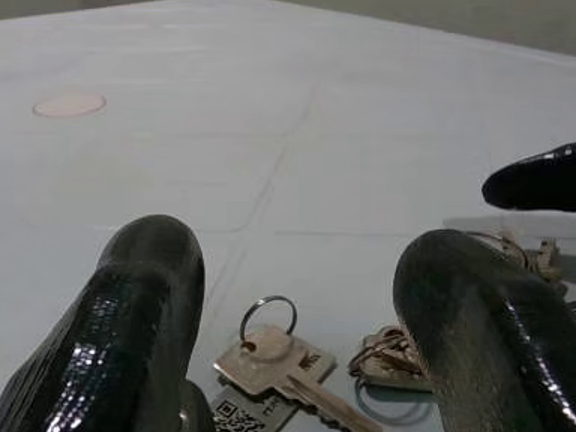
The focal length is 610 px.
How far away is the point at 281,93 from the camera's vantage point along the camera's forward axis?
45.8 centimetres

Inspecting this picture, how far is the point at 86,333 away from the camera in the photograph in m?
0.066

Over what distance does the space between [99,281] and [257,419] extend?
4.82 inches

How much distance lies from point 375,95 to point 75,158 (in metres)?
0.220

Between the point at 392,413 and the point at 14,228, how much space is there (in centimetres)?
19.1

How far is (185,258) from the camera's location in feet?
0.314

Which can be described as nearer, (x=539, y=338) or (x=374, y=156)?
(x=539, y=338)

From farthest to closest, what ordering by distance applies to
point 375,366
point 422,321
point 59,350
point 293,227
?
1. point 293,227
2. point 375,366
3. point 422,321
4. point 59,350

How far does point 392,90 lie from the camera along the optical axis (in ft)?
1.506

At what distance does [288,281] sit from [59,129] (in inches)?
8.98

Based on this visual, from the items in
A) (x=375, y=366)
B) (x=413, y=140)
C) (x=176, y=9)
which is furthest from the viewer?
(x=176, y=9)

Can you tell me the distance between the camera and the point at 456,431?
8.7 centimetres

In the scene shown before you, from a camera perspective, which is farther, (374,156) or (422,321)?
(374,156)

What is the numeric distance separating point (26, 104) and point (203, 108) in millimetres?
135

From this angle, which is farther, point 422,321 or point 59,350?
point 422,321

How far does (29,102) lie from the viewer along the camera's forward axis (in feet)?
1.461

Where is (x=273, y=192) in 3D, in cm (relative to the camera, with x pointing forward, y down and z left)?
(31.3, -1.2, 0.7)

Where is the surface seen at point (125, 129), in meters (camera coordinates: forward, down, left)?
(0.393, -0.056, 0.106)

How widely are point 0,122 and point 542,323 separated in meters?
0.414

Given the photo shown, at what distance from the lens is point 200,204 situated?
0.987ft

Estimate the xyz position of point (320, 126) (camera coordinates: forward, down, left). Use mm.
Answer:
(396, -58, -21)

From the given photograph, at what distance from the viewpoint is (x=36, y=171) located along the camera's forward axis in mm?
336

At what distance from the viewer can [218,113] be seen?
0.419 meters
